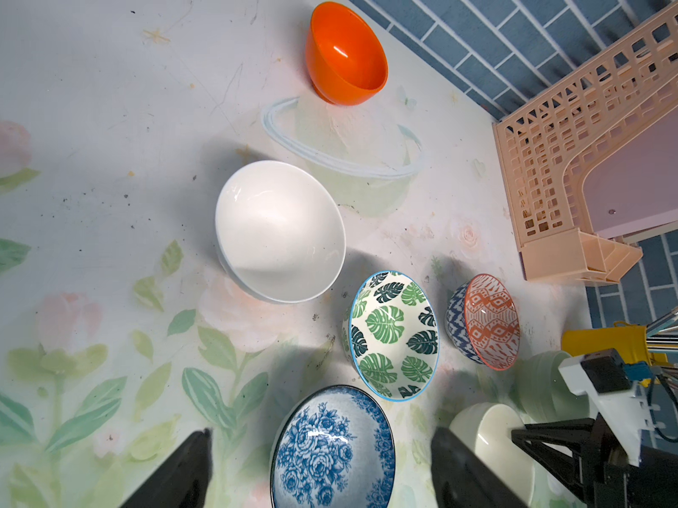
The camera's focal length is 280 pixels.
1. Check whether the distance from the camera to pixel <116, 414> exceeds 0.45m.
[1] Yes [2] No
[2] No
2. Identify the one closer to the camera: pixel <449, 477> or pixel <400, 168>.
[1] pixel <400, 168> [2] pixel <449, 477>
[2] pixel <449, 477>
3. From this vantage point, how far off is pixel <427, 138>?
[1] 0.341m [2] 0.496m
[2] 0.496m
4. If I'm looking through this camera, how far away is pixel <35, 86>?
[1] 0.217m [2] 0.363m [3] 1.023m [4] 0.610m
[1] 0.217m
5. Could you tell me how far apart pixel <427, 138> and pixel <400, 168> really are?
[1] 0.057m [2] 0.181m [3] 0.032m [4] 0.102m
[4] 0.102m
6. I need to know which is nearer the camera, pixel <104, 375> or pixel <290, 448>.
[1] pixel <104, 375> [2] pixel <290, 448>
[1] pixel <104, 375>
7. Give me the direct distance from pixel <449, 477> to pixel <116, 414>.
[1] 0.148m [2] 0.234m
[2] 0.234m
